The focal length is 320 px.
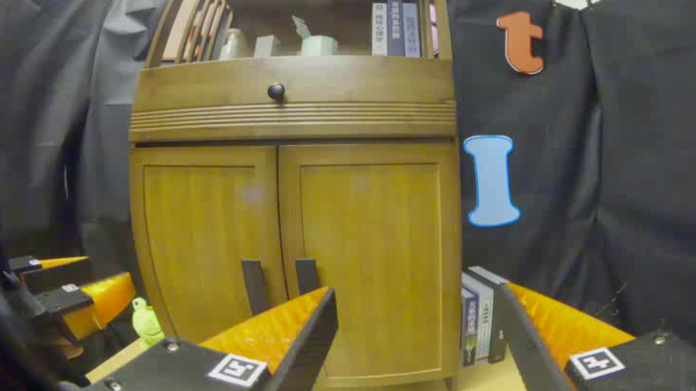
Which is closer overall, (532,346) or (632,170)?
(532,346)

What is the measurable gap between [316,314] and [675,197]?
0.927 metres

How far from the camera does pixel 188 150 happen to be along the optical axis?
0.446 metres

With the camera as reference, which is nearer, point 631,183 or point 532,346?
point 532,346

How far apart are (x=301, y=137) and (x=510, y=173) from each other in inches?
28.63

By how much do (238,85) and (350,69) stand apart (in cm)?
18.1

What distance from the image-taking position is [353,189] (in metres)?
0.450

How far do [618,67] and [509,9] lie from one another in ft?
1.622

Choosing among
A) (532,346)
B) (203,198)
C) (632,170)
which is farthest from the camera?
(632,170)

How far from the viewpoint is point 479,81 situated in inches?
34.48

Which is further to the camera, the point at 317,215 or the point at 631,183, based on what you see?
the point at 631,183

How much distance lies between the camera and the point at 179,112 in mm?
440

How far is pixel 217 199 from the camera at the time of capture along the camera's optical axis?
451 millimetres

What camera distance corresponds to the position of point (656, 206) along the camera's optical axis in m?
0.533

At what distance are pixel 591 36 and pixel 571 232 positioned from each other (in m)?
0.805

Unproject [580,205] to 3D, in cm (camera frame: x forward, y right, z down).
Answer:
(78.4, 73.4, 5.7)

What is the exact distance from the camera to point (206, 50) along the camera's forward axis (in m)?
0.680

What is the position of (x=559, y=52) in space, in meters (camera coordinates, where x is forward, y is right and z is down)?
(0.803, 0.749, -0.585)

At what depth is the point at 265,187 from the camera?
1.476 ft

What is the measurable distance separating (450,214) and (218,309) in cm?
42.3

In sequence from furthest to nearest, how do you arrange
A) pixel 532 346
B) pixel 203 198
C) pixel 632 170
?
pixel 632 170 > pixel 203 198 > pixel 532 346

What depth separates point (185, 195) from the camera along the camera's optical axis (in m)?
0.449

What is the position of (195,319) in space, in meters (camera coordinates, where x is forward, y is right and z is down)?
(0.459, -0.280, 0.250)
